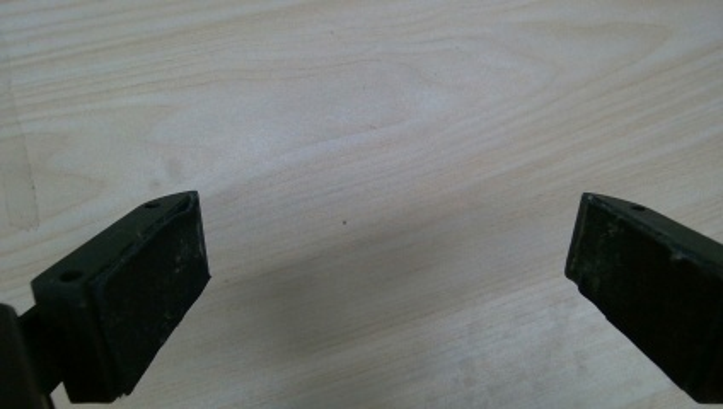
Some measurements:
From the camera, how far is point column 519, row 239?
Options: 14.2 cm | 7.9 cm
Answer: 14.2 cm
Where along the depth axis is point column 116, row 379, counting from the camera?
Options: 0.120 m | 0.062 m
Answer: 0.062 m
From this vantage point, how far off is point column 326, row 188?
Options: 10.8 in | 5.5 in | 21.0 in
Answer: 5.5 in
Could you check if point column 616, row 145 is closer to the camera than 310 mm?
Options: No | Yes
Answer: Yes
